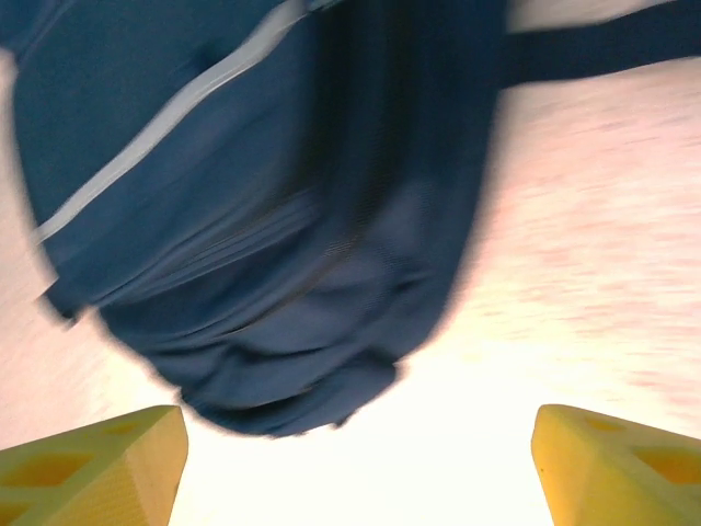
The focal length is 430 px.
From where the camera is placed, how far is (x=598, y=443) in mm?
71

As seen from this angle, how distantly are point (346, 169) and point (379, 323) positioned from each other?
75 millimetres

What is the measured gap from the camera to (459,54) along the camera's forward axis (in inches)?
7.19

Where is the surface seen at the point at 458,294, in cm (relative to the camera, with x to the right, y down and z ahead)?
(5.7, 1.4, 23.1)

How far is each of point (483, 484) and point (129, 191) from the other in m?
0.246

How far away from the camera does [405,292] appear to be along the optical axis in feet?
0.652

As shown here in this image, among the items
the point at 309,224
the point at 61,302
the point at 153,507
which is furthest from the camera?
the point at 61,302

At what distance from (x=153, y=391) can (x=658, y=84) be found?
396 mm

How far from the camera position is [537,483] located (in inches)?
8.91

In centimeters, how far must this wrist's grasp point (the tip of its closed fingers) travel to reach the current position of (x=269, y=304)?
9.6

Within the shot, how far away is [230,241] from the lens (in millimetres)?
181

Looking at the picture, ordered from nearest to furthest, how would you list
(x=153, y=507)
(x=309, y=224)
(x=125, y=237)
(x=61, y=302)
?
(x=153, y=507) < (x=309, y=224) < (x=125, y=237) < (x=61, y=302)

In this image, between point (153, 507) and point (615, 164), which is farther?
point (615, 164)

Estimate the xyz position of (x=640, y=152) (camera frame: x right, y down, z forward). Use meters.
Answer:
(0.126, -0.050, 0.185)

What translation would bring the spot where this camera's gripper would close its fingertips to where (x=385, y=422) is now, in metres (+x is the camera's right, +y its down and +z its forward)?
(0.019, 0.061, 0.170)

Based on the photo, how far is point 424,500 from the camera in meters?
0.258

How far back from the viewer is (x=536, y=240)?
210mm

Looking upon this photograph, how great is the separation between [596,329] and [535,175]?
79 mm

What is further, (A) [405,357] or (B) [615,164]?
(A) [405,357]

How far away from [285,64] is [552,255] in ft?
0.490

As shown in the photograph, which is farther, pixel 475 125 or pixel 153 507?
pixel 475 125

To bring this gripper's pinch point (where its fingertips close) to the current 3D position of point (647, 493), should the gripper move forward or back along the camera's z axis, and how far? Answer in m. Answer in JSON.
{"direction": "back", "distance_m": 0.034}

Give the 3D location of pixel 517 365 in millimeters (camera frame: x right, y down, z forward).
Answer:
(86, 51, 223)

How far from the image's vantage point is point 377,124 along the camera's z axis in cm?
16.3

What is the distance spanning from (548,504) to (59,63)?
0.302 metres

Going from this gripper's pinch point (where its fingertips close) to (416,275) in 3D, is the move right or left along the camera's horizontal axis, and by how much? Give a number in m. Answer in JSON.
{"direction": "right", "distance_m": 0.028}

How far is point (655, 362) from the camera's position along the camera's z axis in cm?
19.4
